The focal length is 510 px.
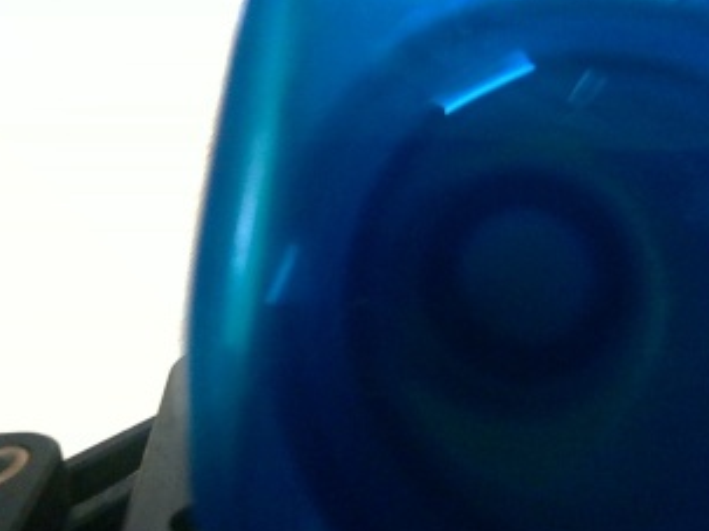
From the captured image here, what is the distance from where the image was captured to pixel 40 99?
27.8 centimetres

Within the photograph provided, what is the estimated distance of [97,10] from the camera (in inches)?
11.47

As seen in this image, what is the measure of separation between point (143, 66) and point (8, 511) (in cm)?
27.4

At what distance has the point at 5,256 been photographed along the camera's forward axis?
0.257 metres

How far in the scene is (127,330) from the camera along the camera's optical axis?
244 millimetres

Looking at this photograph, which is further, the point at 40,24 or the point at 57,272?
the point at 40,24

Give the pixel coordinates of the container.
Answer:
[539, 288]

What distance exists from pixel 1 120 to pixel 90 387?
0.153 meters

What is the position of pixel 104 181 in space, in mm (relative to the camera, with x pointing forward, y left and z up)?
(264, 127, 43)

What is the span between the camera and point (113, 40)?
0.937ft

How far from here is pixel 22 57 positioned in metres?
0.286

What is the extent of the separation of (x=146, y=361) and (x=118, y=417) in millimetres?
27

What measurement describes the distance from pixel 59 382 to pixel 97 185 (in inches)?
3.84

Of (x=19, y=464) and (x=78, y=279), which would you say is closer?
(x=19, y=464)

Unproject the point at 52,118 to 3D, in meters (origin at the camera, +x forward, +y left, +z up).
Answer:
(0.275, 0.159, 0.078)

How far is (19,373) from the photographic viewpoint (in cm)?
24.2

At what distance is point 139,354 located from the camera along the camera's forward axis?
24.1 cm

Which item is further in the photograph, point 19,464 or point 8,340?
point 8,340
